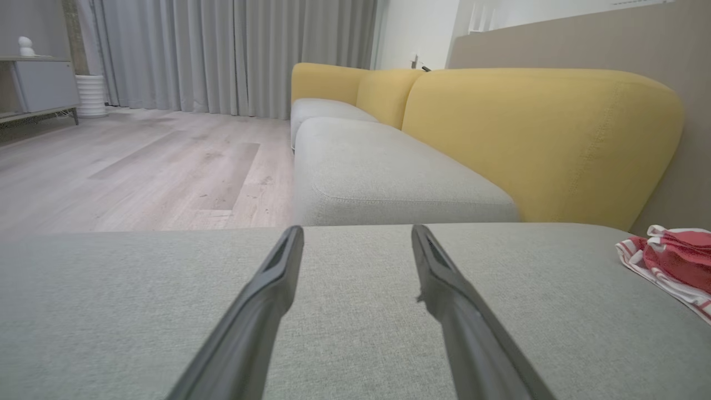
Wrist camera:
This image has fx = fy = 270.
Operator: Who's closer to the camera, the point at <634, 240> or the point at <272, 87>?
Robot: point at <634, 240>
Operator: Which is at less depth: the point at <487, 359> or the point at <425, 45>?
Robot: point at <487, 359>
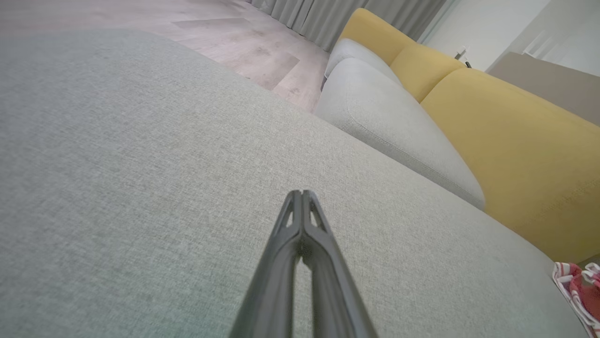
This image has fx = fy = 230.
Operator: Who's closer to the camera, the point at <195, 180> or the point at <414, 131>?
Robot: point at <195, 180>
Operator: Which is at less depth: the point at <75, 92> or the point at <509, 25>?
Robot: point at <75, 92>
